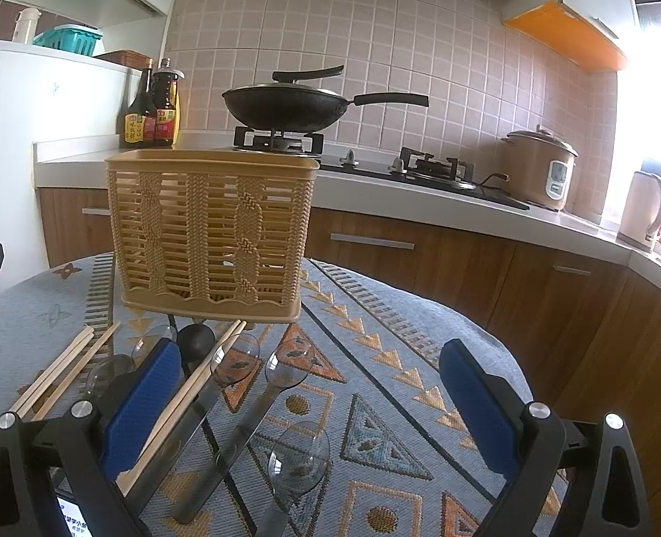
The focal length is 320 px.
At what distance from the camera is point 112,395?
6.7 centimetres

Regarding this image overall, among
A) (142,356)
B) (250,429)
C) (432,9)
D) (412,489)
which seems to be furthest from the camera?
(432,9)

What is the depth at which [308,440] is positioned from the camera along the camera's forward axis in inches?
7.12

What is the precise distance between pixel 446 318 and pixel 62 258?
2.419ft

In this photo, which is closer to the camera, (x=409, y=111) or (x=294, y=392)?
(x=294, y=392)

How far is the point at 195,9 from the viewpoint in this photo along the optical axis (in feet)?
2.485

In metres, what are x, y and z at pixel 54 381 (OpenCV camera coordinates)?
(-0.208, 0.090, 0.159)

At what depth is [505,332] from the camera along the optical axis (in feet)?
2.082

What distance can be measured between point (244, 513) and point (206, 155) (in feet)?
0.964

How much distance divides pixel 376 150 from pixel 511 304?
2.216 feet

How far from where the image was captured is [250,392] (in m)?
0.210

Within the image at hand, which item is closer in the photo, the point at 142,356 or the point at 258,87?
the point at 142,356

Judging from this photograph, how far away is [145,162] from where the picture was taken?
20.9 cm

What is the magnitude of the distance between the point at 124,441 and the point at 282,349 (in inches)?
7.90

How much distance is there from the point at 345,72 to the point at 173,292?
3.115 feet

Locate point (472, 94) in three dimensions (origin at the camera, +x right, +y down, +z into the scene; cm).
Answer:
(53.0, -62.5, 93.8)

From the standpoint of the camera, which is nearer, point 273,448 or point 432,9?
point 273,448

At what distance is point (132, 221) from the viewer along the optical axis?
0.232m

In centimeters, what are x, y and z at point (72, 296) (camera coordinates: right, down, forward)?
(-27.7, 3.3, 25.6)

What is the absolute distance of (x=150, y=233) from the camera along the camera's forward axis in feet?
0.780

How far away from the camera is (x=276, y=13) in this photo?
2.619 ft

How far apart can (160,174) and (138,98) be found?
2.449ft

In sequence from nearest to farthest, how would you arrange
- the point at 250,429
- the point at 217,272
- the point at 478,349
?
1. the point at 250,429
2. the point at 217,272
3. the point at 478,349
